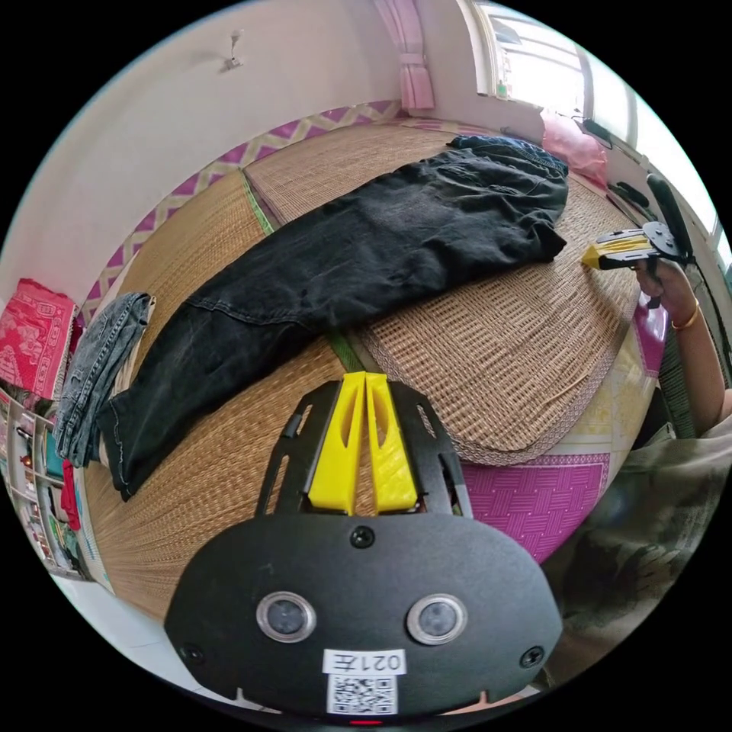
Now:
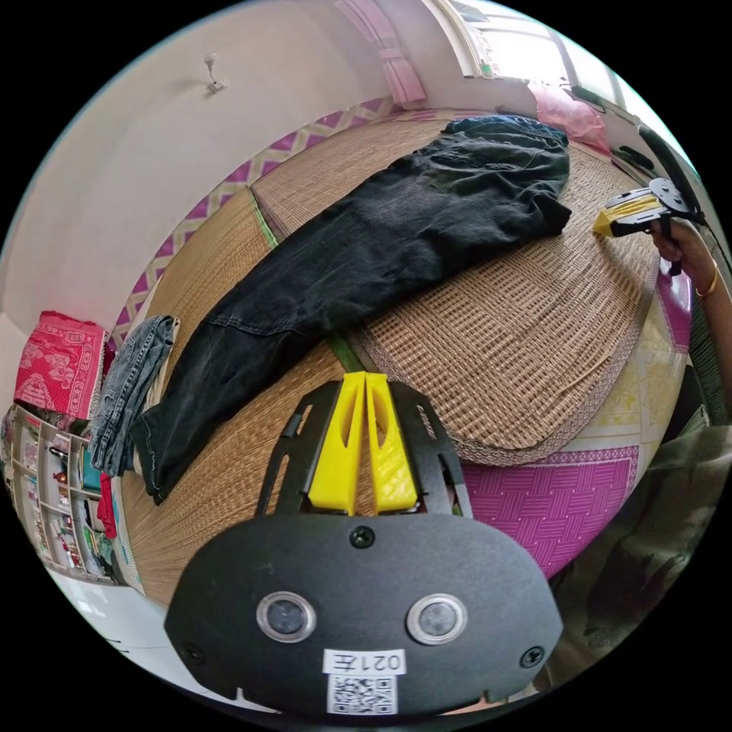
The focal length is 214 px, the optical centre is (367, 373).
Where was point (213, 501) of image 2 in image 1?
[193, 501]
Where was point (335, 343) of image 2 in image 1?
[334, 340]
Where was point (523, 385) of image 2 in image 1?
[514, 394]
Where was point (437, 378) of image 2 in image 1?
[439, 383]
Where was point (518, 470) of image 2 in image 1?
[508, 470]
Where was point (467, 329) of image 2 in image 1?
[466, 339]
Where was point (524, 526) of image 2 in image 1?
[512, 521]
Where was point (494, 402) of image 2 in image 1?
[490, 408]
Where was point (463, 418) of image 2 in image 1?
[462, 422]
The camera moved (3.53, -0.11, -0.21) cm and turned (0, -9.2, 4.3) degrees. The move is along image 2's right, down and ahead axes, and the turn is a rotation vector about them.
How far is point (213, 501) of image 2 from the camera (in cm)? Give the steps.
Match in image 1: (193, 501)
Lens distortion: too large to triangulate
Estimated depth ≈ 20.3 cm
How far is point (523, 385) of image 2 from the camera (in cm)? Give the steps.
Match in image 1: (514, 394)
Lens distortion: too large to triangulate
Estimated depth ≈ 15.2 cm
